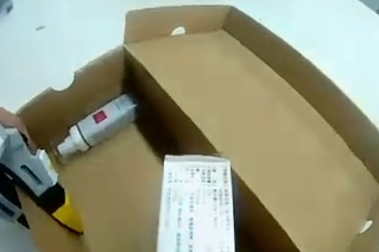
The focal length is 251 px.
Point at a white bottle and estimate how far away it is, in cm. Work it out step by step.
Pixel: (95, 127)
Endpoints: (88, 116), (104, 140)
Span in pixels = √((104 - 88)² + (140 - 116)²) = 29 px
True span ≈ 3.5 cm
Distance from the camera = focal length × true span / span in pixels = 251 × 3.5 / 29 = 30.3 cm
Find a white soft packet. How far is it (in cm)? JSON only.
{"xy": [194, 225], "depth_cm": 9.8}
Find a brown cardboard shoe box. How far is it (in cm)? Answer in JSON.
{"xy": [259, 124], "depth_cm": 22.7}
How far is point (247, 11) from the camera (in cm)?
45.9
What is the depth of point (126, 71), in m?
0.28
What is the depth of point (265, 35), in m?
0.27
